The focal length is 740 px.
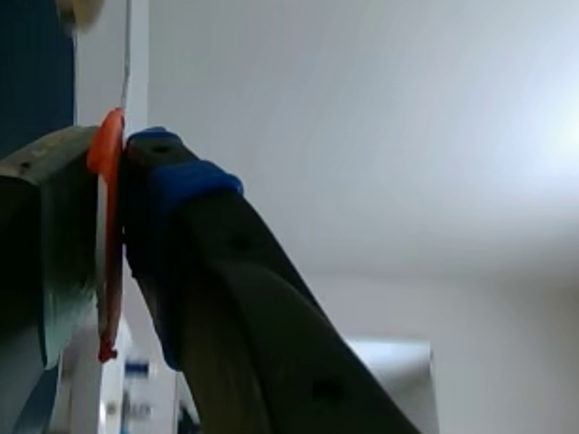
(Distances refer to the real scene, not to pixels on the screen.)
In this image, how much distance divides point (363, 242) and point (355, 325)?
1.282 ft

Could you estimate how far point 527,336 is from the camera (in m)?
2.877

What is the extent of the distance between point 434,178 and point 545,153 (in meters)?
0.297

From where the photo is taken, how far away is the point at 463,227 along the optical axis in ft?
8.059

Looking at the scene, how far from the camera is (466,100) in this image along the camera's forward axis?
179.8 centimetres

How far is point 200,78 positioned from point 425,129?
23.61 inches

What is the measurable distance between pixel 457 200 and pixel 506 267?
1.882ft

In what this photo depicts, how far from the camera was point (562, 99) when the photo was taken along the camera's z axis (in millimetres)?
1806

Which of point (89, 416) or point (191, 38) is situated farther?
point (89, 416)

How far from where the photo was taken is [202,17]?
58.49 inches

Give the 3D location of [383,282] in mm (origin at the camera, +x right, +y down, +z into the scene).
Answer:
(343, 237, 2875)

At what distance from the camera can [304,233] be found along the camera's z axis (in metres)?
2.511

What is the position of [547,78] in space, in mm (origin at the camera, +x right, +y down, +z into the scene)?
(576, -315, 1723)

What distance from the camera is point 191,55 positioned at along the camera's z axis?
1602 mm

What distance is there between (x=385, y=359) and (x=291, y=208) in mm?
766

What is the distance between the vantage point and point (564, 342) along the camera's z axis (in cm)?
288.5

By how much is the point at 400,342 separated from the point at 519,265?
1.634ft

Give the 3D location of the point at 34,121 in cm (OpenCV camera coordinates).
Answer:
(-20.7, -7.7, 57.8)

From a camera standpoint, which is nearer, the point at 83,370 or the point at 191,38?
the point at 191,38

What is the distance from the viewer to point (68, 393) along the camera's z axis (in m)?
2.303

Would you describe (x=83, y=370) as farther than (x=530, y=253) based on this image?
No

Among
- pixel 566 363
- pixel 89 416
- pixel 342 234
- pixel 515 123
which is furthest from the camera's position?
pixel 566 363

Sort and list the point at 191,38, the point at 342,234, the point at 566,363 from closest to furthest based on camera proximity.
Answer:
the point at 191,38, the point at 342,234, the point at 566,363
